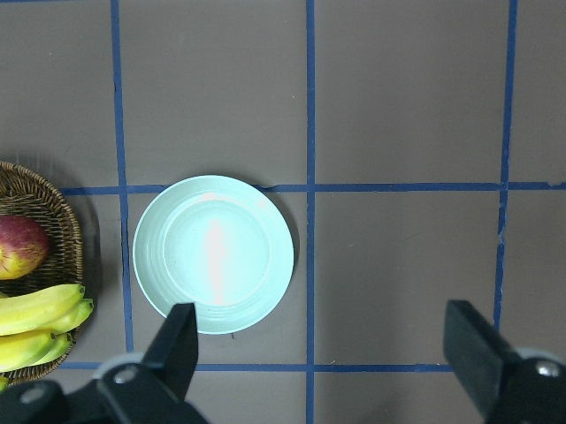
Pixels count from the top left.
| sideways offset of the plate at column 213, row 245 from fingertips | 11.6 cm to the left |
